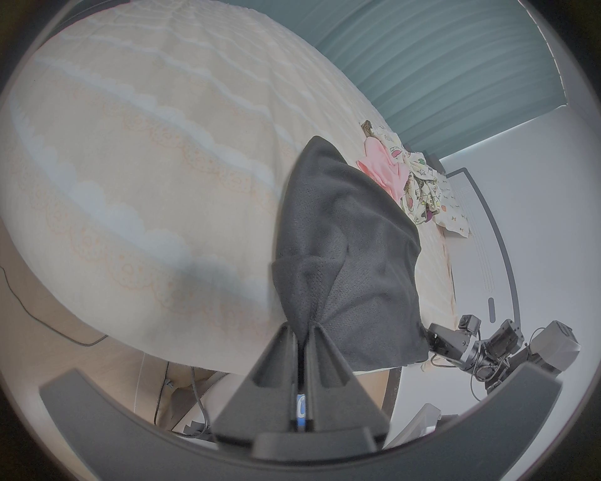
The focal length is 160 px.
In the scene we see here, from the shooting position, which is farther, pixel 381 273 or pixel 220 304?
pixel 381 273

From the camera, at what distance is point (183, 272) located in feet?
0.246

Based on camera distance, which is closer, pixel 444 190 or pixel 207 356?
pixel 207 356

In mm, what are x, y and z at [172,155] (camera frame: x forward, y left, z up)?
(80, 82, 55)

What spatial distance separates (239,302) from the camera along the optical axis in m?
0.089

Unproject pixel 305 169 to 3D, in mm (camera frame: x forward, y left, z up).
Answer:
(136, -5, 63)

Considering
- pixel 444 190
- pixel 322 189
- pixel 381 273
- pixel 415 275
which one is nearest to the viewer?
pixel 322 189

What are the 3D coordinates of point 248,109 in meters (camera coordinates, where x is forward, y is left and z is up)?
(0.131, 0.051, 0.130)

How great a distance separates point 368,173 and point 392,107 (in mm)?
1550

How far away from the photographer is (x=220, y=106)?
0.363 feet

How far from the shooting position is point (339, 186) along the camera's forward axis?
5.99 inches

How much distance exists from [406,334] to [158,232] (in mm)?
291

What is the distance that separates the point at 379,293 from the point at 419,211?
0.389 meters

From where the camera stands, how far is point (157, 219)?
0.071m

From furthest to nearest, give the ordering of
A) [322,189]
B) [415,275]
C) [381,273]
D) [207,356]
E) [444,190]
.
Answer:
[444,190] > [415,275] > [381,273] > [322,189] > [207,356]

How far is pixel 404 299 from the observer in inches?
7.65

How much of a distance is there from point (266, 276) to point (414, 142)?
203.3 cm

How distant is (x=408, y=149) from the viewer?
4.488 feet

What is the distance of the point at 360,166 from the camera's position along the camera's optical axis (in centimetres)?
25.8

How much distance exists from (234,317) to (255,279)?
0.026 meters

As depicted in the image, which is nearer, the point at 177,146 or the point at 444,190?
the point at 177,146

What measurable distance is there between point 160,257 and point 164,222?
19 mm

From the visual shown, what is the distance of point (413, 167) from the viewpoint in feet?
1.307
